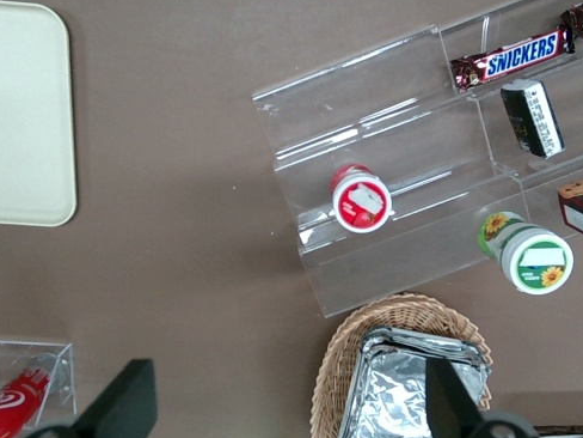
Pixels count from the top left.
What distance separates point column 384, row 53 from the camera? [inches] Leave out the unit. 20.8
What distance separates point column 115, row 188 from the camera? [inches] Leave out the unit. 23.4
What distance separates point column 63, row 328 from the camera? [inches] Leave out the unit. 25.7
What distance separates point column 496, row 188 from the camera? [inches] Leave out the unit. 20.9
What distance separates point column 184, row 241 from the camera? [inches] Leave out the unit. 24.0
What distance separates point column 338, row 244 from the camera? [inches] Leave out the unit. 22.2
